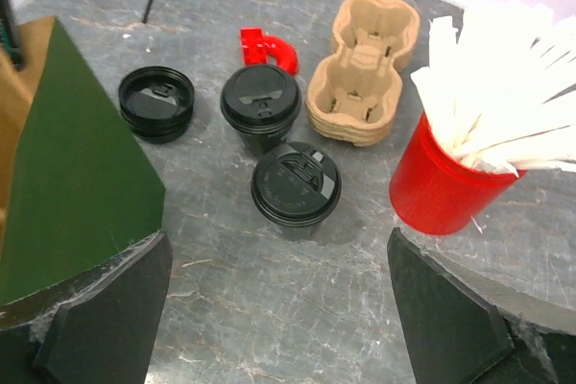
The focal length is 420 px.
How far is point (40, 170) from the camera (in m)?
0.256
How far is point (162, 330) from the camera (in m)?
0.447
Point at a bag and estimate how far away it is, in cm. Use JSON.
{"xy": [20, 187], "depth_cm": 23.6}
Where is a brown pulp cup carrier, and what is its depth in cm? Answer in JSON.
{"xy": [354, 89], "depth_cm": 52.8}
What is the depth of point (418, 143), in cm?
39.9
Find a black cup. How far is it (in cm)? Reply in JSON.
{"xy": [260, 96], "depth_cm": 45.2}
